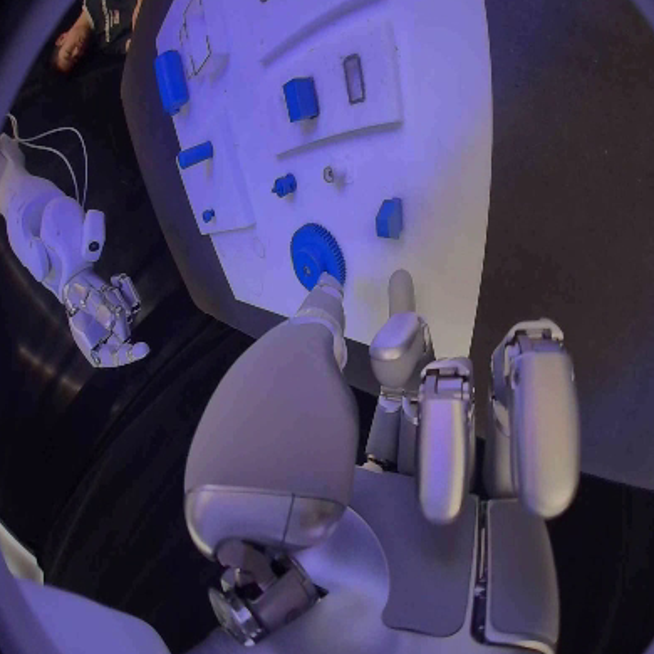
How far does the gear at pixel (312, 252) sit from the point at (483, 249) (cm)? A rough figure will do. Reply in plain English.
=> The vector from the point at (483, 249) to the gear at pixel (312, 252) has a length of 13 centimetres.
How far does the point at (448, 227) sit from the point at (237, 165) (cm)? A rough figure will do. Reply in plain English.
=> The vector from the point at (237, 165) to the point at (448, 227) has a length of 21 centimetres.
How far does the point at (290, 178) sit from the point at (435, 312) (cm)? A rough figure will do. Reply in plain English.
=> The vector from the point at (435, 312) to the point at (290, 178) has a length of 15 centimetres.
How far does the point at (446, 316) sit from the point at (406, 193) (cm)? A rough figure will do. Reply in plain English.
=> The vector from the point at (406, 193) to the point at (446, 316) has a length of 8 centimetres.
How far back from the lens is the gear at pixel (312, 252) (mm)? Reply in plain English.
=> Relative to the camera, the gear at pixel (312, 252) sits at a depth of 195 millimetres.
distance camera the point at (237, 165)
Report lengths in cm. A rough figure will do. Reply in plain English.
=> The estimated depth of the point at (237, 165) from the camera is 21 centimetres.
